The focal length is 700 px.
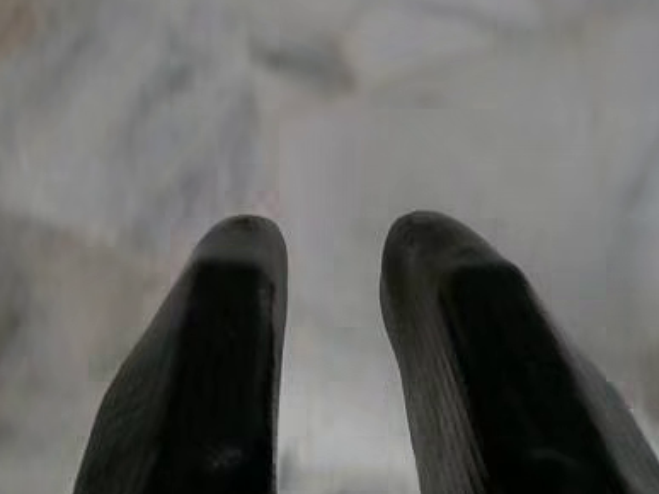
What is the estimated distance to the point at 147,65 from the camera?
0.718 metres

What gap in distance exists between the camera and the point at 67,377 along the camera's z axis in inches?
28.60

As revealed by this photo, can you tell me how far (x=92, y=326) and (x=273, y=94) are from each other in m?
0.306

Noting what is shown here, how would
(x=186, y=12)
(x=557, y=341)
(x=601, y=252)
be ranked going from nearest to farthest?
1. (x=557, y=341)
2. (x=601, y=252)
3. (x=186, y=12)

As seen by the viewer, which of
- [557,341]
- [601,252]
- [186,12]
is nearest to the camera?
[557,341]

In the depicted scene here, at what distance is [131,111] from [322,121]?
0.681ft

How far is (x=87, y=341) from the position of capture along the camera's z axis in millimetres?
722

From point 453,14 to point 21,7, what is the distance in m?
0.485

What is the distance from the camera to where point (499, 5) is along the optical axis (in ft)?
2.162

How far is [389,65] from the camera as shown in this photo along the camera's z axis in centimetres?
67.3

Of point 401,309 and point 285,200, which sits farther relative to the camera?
point 285,200

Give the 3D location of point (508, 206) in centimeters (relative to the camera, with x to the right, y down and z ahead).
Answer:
(16.6, -3.8, 65.7)

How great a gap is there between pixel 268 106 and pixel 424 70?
15.9 centimetres

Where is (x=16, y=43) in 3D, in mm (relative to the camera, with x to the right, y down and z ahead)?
(-358, -232, 753)

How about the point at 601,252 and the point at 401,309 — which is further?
the point at 601,252

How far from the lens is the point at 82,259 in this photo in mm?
724

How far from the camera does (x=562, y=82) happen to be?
2.135ft

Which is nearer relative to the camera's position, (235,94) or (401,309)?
(401,309)

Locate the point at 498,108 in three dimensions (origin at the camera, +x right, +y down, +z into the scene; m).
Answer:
(0.159, -0.132, 0.658)

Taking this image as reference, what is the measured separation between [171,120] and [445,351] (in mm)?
678

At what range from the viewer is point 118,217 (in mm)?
717

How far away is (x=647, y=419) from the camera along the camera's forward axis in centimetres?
63.7

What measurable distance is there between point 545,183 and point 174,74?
0.388 meters
